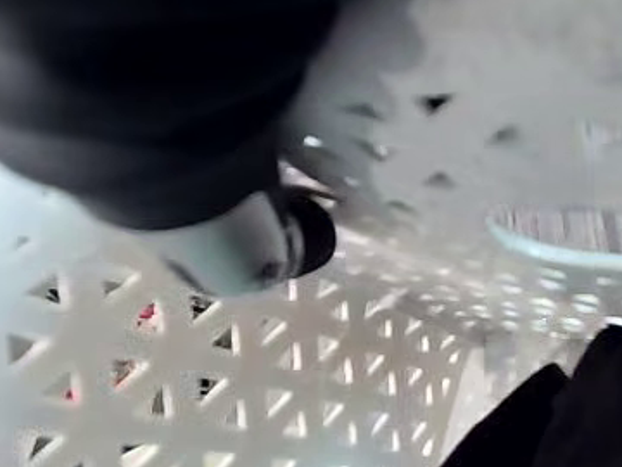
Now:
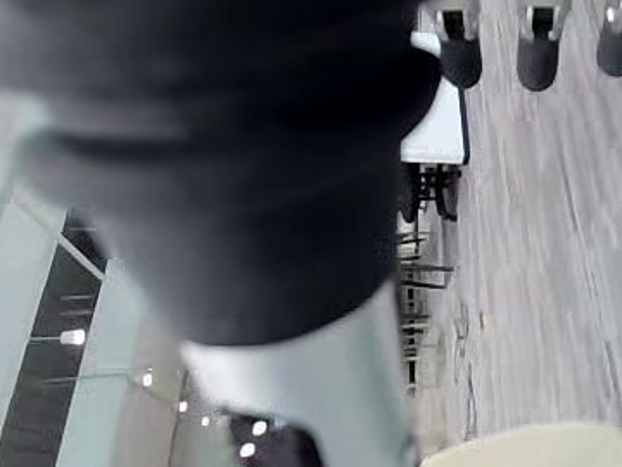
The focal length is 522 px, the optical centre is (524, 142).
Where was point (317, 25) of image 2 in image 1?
on the gripper
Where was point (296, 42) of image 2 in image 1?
on the gripper
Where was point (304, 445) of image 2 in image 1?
on the gripper
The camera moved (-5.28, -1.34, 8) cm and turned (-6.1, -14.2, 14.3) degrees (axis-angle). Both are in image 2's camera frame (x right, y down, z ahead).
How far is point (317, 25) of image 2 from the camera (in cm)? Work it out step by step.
Match in image 1: it moves with the camera, so can't triangulate
Estimated depth ≈ 4.8 cm
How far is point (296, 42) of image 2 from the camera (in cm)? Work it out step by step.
Match in image 1: it moves with the camera, so can't triangulate
Estimated depth ≈ 4.8 cm
